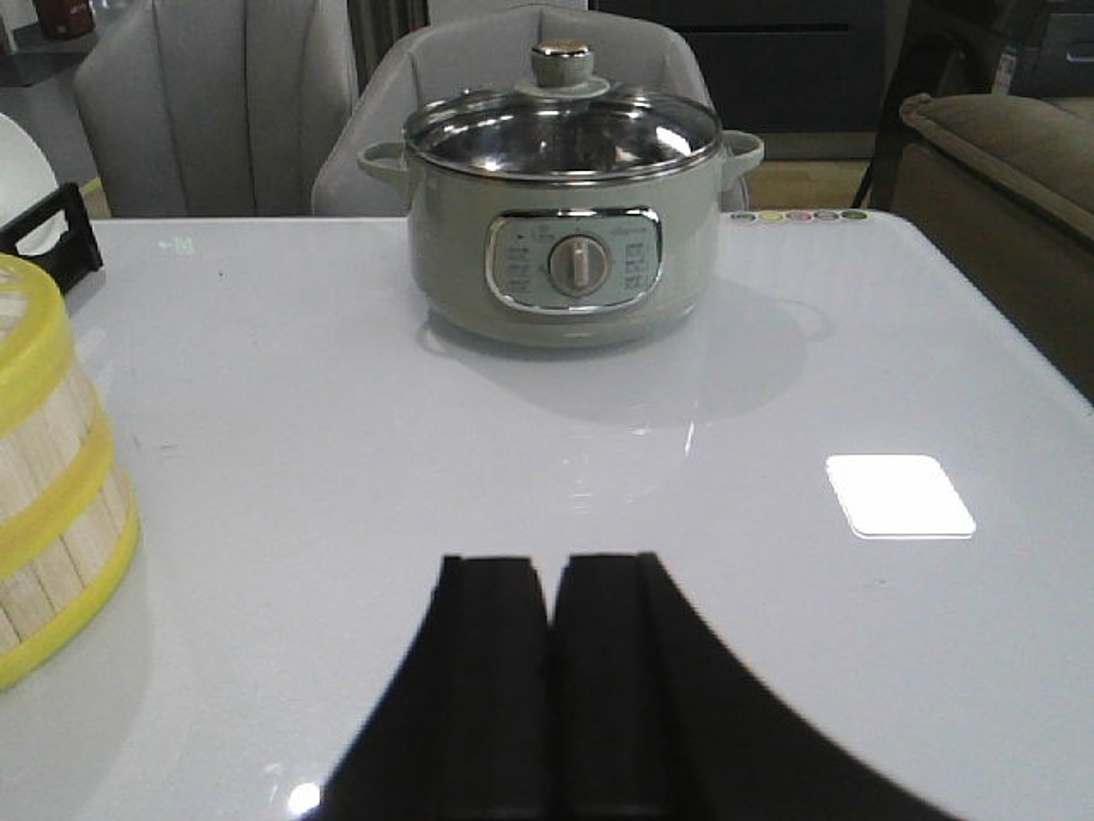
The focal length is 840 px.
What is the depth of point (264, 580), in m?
0.44
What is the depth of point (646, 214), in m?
0.56
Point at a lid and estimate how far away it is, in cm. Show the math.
Position in the image: (568, 127)
Opposite edges: (416, 112), (715, 112)
Size in the image = 715 - 416 = 299 px
True size ≈ 23.1 cm
Distance from the camera = focal length × true size / size in the image = 840 × 23.1 / 299 = 64.9 cm
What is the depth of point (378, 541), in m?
0.46
